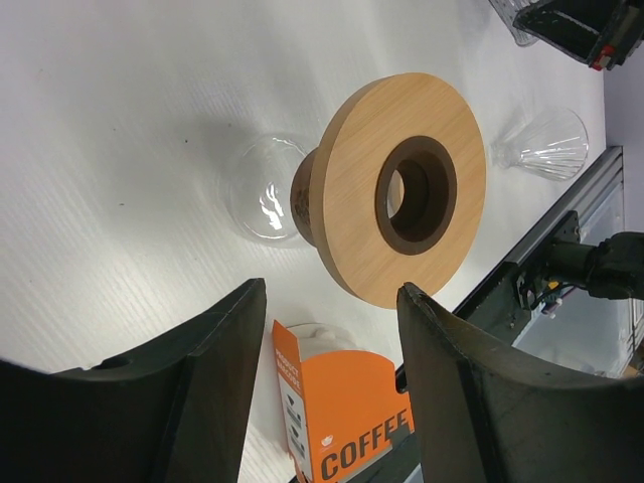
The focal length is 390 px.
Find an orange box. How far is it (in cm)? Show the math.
Location: (347, 415)
Edge pixels: (283, 405), (394, 388)
Apparent size = √((394 − 283)² + (405 − 388)²) = 112 px
Actual size ≈ 10.0 cm
Distance = focal length × actual size ÷ apparent size = 390 × 10.0 ÷ 112 = 34.8 cm
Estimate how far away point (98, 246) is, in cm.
24.5
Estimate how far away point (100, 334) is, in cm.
25.3
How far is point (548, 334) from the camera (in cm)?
68.1
